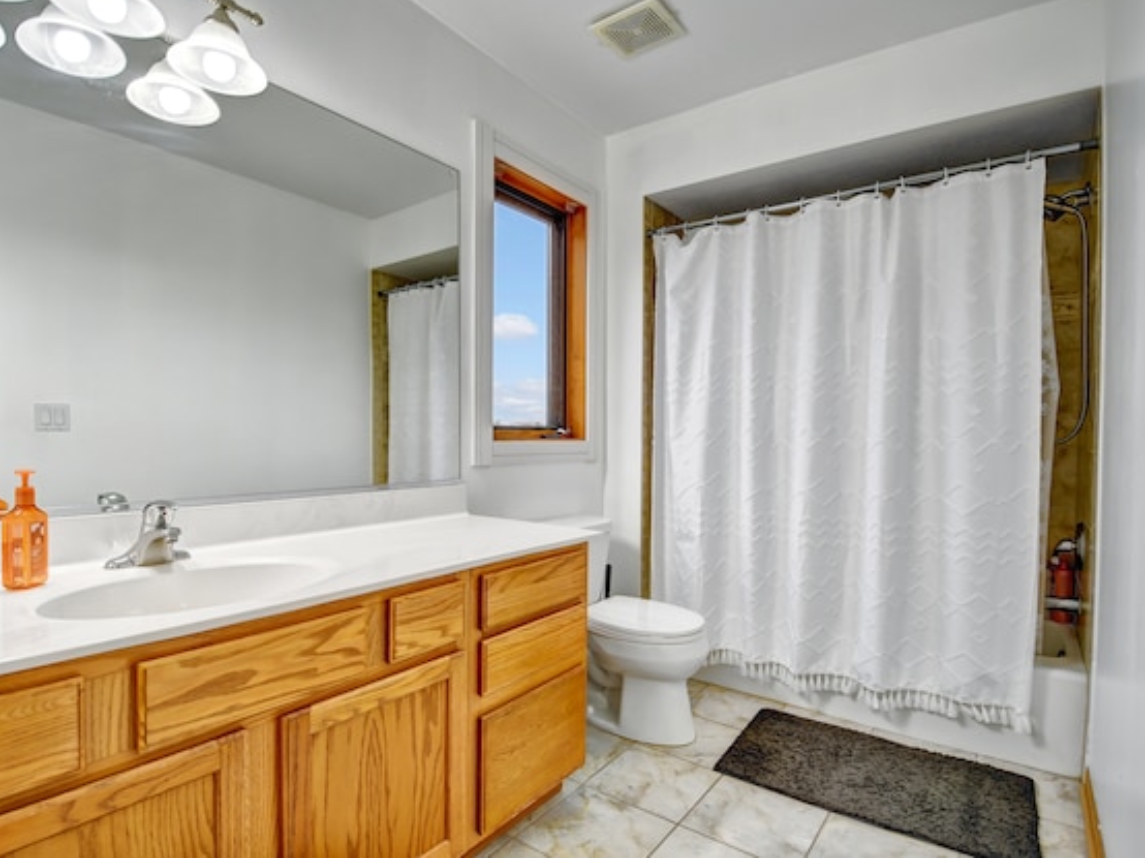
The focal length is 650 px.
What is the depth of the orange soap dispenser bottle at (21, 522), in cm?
118.2
